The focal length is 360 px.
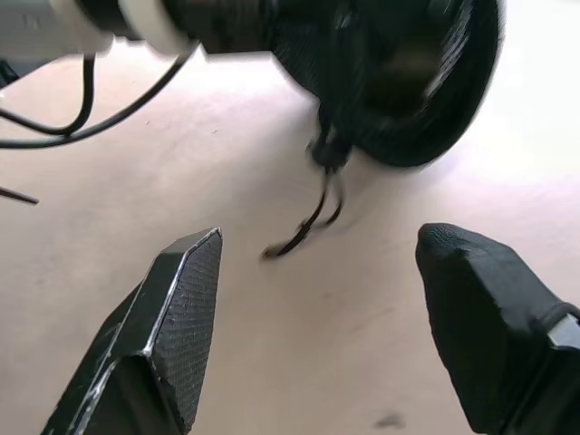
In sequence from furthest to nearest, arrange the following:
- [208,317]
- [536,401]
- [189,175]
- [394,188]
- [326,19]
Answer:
[189,175], [394,188], [326,19], [208,317], [536,401]

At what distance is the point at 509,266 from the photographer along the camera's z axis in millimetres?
68

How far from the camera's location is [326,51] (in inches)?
4.98

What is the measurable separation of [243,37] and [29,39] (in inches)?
3.37

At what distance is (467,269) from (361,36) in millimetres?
90

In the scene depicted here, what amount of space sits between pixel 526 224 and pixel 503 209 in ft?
0.037

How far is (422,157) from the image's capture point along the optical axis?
0.147 meters

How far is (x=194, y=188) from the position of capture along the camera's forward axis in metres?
0.239

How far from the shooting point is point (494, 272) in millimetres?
66

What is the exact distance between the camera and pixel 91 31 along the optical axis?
0.461ft

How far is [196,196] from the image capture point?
9.17 inches

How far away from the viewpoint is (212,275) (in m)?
0.093

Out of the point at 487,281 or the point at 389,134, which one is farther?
the point at 389,134

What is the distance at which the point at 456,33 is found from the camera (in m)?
0.123

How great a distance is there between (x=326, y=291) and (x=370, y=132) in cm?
6.8

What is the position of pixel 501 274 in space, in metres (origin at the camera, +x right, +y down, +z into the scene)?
(0.040, 0.011, 0.066)

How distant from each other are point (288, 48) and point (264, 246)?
93 millimetres

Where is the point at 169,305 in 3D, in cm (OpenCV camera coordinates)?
(-2.1, 1.6, 6.3)

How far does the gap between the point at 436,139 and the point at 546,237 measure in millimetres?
60

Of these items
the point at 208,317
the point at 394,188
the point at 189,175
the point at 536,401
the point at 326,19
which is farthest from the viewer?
the point at 189,175

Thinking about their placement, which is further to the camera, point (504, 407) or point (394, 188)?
point (394, 188)

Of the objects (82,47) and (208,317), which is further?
(82,47)

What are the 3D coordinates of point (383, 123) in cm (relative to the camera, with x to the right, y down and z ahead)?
(3.8, -3.7, 13.9)
